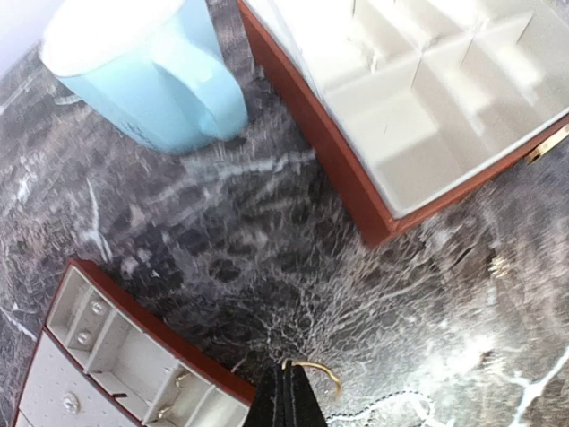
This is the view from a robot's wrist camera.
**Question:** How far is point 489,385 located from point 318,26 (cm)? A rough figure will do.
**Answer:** 28 cm

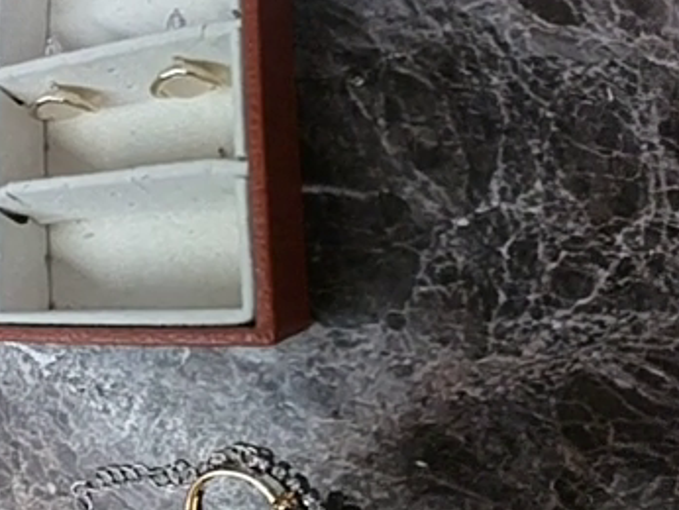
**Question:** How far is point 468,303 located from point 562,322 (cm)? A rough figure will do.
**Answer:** 2 cm

